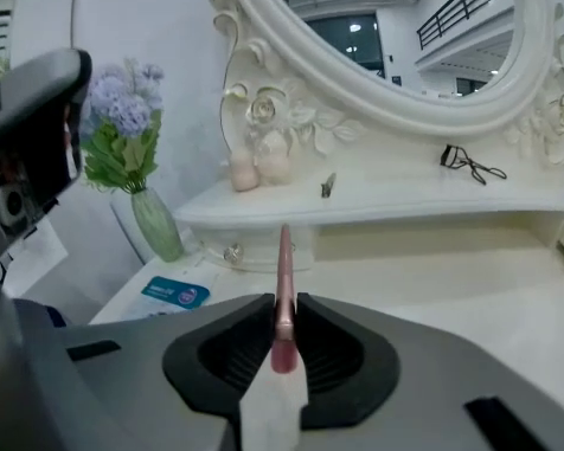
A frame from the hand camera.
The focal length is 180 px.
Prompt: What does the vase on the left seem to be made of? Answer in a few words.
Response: Greenish glass

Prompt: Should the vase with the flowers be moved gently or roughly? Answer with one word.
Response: Gently

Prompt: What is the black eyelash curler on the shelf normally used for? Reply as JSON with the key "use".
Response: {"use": "curling eyelashes"}

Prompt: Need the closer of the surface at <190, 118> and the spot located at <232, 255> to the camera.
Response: The spot located at <232, 255>.

